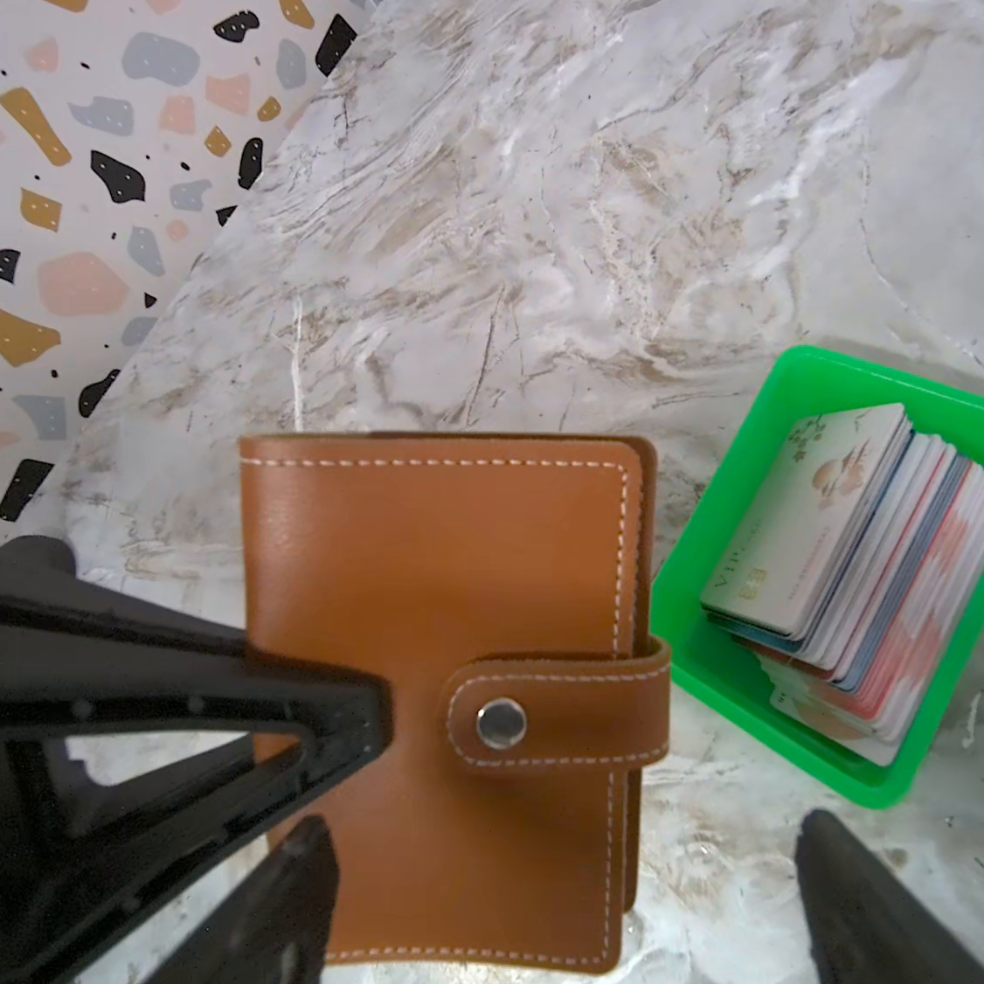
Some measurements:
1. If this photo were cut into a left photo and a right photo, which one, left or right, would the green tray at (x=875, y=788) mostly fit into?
right
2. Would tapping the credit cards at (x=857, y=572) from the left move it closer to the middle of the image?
no
